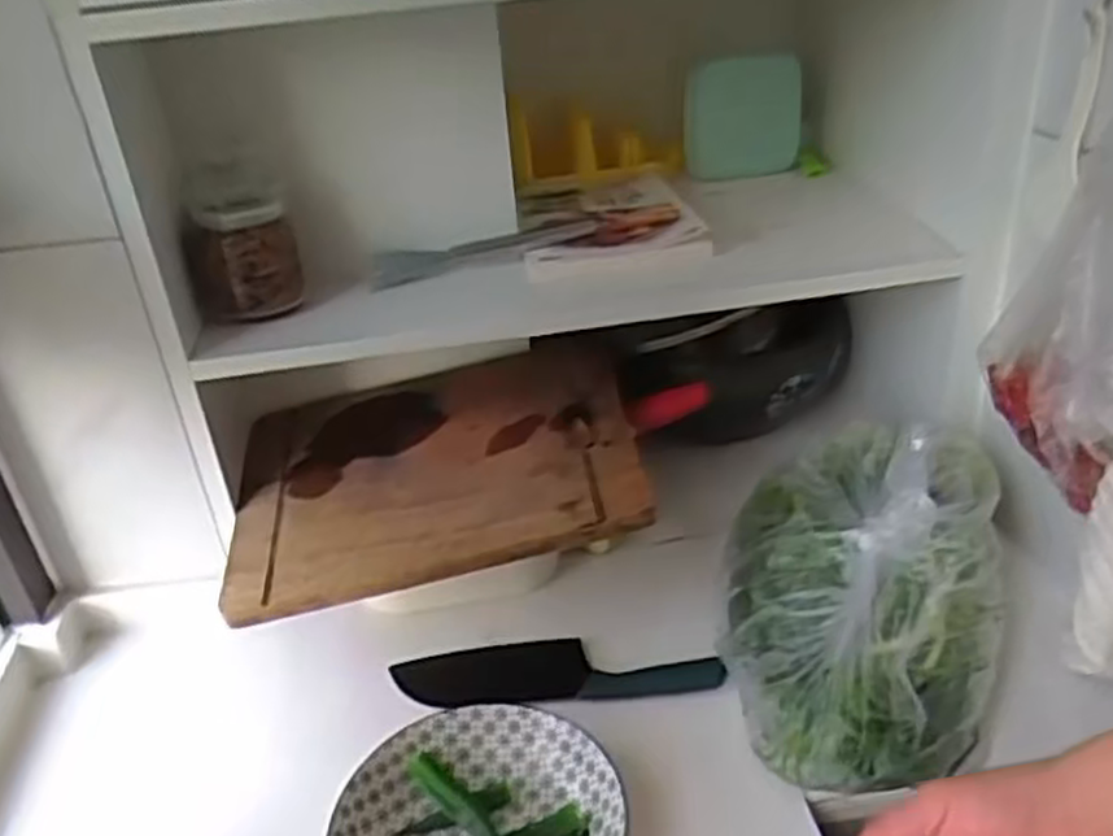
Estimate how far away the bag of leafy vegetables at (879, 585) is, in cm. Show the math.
Edge pixels: (861, 422), (861, 794)
Real span ≈ 30.2 cm
Span in the image = 794 - 422 = 372 px
Focal length ≈ 940 px
Distance = focal length × real span / span in the image = 940 × 30.2 / 372 = 76.3 cm
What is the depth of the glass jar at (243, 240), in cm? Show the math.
Edge pixels: (223, 160), (255, 321)
Real span ≈ 14.1 cm
Span in the image = √((255 - 223)² + (321 - 160)²) = 164 px
Distance = focal length × real span / span in the image = 940 × 14.1 / 164 = 80.8 cm
